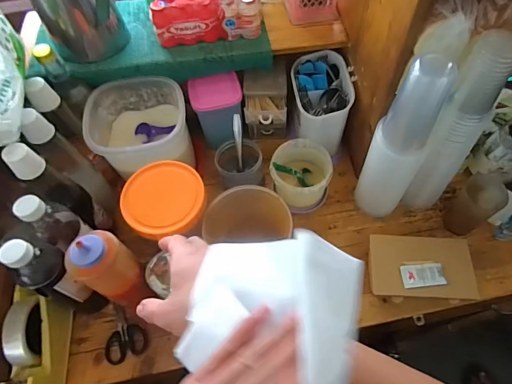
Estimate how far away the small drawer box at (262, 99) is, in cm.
79.2
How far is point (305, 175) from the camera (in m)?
0.698
